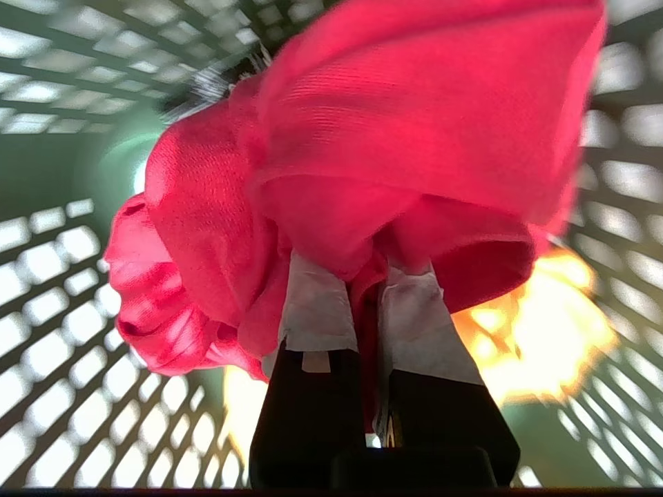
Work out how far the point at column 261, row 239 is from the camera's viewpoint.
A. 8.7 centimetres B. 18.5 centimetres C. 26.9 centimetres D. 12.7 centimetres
D
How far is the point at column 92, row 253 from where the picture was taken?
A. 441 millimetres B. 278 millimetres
B
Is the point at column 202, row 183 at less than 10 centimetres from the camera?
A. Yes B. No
B
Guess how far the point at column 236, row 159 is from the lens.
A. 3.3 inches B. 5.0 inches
B
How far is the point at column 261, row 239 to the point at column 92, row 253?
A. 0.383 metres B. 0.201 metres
B
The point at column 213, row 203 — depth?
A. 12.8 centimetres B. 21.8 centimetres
A
